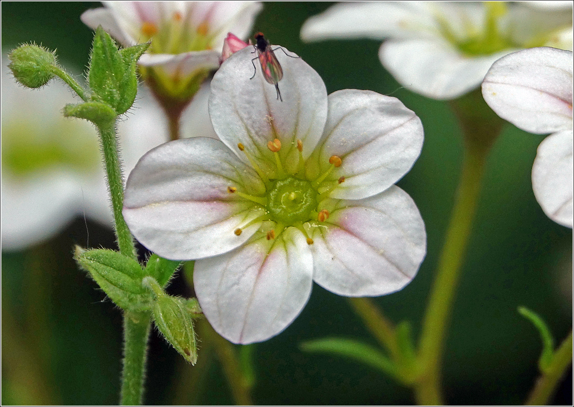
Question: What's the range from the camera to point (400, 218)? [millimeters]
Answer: Roughly 64 mm from the viewpoint.

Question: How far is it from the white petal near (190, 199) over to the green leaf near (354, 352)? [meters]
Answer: About 0.023 m apart.

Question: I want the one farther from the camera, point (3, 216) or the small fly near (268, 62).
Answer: It's point (3, 216).

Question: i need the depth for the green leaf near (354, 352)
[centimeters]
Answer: I'd say 8.1 cm.

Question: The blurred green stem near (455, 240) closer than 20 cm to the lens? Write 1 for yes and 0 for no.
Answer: 1

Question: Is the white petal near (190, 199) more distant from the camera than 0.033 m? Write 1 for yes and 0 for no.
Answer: 1

